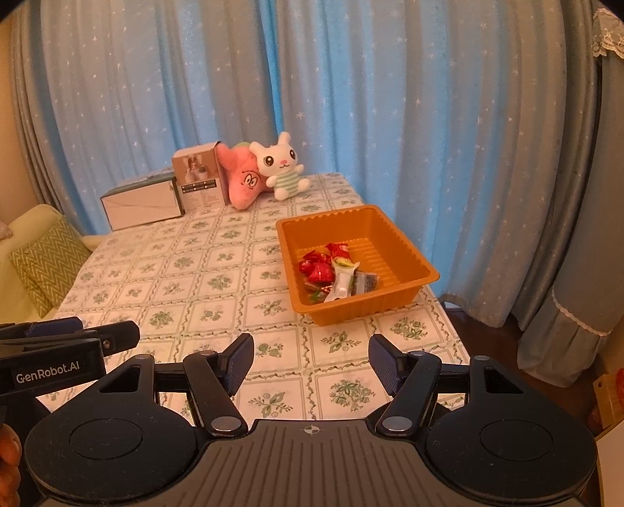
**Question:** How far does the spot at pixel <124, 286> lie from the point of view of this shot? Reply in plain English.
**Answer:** Somewhere near 56.2 cm.

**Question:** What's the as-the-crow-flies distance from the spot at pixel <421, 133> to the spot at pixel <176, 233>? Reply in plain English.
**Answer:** Straight line: 84.2 cm.

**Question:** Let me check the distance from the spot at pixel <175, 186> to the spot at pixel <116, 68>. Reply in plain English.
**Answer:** Roughly 71.4 cm.

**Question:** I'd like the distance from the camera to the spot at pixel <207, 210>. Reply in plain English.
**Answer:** 82.9 cm from the camera.

